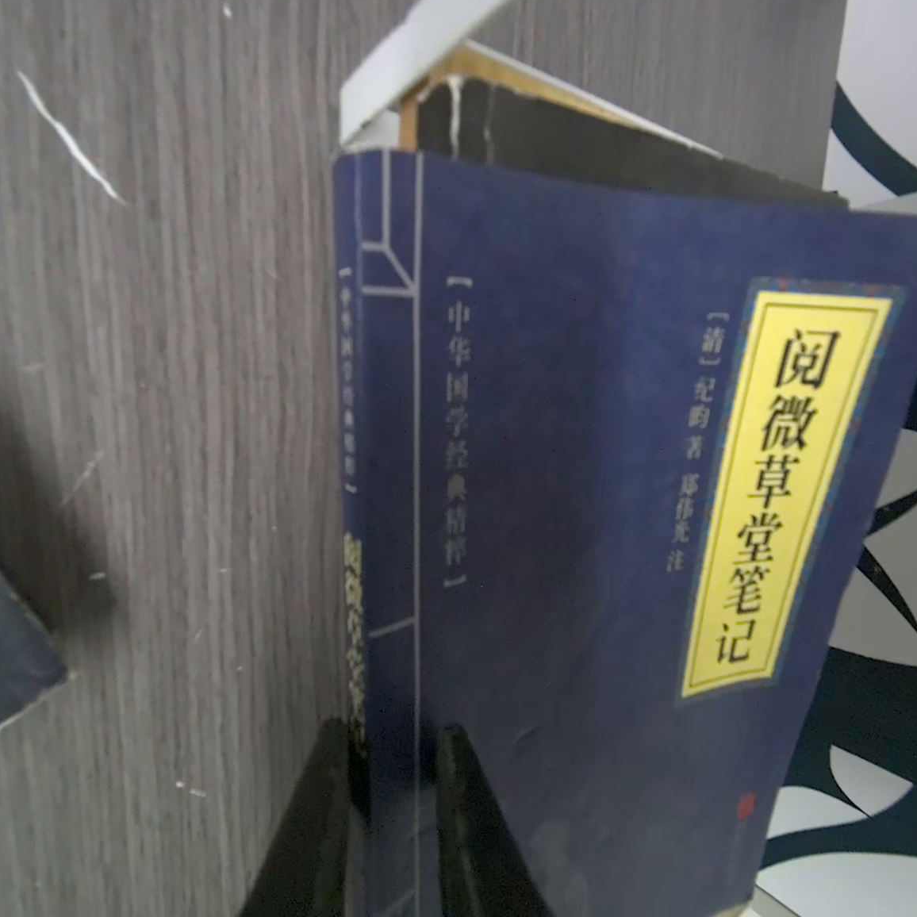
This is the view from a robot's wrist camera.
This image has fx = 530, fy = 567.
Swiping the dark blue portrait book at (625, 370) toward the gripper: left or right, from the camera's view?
Left.
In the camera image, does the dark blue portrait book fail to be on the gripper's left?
Yes.
